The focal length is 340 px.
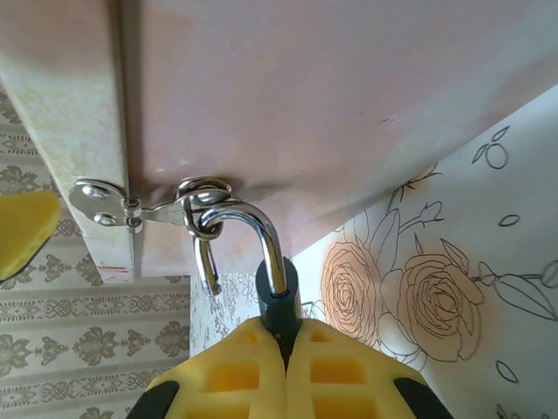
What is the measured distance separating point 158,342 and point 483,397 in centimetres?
67.2

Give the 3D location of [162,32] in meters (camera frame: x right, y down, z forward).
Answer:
(-0.014, -0.022, 0.042)

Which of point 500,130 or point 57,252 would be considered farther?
point 57,252

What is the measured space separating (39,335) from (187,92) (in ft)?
2.31

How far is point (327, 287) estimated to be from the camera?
0.14 m

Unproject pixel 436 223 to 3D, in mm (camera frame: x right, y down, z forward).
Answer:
(39, 4, 84)

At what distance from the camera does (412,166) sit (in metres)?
0.08

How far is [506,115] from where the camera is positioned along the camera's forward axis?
0.221 ft

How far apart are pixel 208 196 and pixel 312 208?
0.04 metres

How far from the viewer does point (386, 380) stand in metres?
0.06

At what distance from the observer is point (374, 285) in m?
0.11

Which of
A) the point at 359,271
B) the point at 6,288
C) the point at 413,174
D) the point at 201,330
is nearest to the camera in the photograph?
the point at 413,174

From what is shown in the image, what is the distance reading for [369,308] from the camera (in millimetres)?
110

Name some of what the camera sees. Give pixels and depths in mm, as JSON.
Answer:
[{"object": "padlock", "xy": [278, 302], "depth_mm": 83}, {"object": "hasp", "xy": [114, 205], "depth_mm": 79}, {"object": "pink tin", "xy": [306, 104], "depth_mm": 57}]

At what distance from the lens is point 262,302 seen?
8.5cm

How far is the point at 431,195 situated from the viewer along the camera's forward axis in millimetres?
86

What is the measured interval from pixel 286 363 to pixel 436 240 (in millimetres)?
47

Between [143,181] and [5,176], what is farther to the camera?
[5,176]
